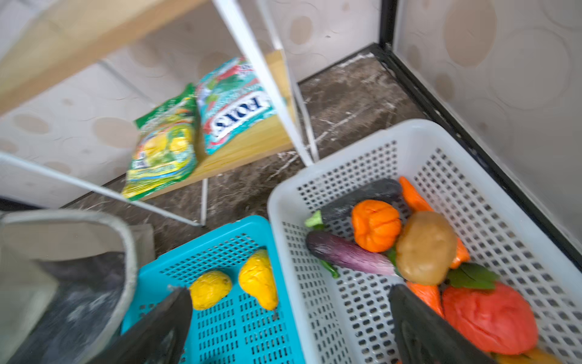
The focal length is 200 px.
How far is the eggplant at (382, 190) from the closed-fingertip point along each camera axis (x right, y down, z forward)? Report x, y, z in cm, measured from the fingertips. (14.8, -3.6, 23.0)
